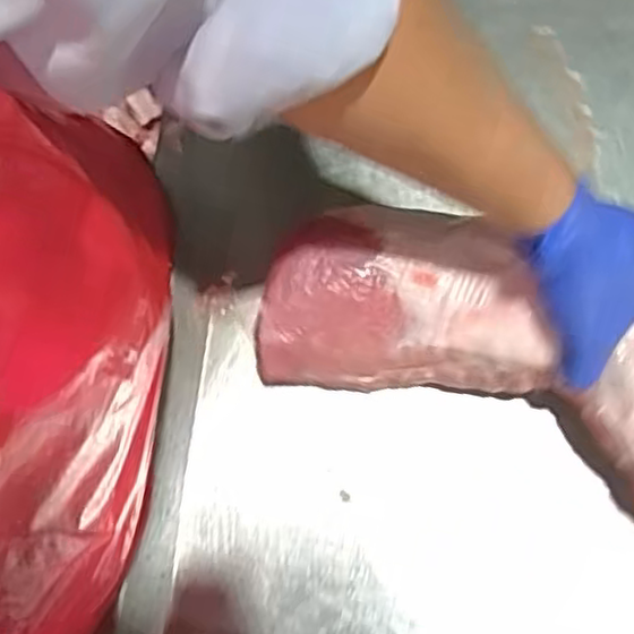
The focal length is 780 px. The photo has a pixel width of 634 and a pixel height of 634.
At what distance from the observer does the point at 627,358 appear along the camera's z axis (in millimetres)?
450

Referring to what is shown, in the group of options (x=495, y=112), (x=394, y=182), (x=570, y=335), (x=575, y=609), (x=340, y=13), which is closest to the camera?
(x=340, y=13)

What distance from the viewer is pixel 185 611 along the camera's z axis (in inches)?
19.75

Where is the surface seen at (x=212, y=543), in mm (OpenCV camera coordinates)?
(-69, 150, 511)

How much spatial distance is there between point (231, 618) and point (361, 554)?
9.4 cm

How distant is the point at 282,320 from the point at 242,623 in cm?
19.8

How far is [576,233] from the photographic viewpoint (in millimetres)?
400

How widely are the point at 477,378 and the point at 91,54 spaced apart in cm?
30.1

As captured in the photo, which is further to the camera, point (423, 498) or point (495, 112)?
point (423, 498)

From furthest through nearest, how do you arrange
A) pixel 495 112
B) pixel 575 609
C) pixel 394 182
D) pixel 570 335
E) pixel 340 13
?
pixel 394 182 → pixel 575 609 → pixel 570 335 → pixel 495 112 → pixel 340 13

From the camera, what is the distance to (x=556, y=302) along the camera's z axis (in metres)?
0.42

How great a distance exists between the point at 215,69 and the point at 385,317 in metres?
0.21

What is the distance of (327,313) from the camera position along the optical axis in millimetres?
493

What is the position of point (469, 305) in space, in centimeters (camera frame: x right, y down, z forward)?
(9.5, -0.7, 47.8)

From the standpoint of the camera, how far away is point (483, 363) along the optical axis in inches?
19.05

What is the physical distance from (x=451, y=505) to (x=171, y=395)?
0.21 meters

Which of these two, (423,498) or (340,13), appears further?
(423,498)

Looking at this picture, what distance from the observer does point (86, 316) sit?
32.9 cm

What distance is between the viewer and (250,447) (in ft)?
1.75

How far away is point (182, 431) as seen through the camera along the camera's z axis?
0.54 meters

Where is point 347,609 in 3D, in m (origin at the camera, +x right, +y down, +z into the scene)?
(0.019, 0.191, 0.493)

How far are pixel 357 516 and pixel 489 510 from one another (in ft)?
0.30
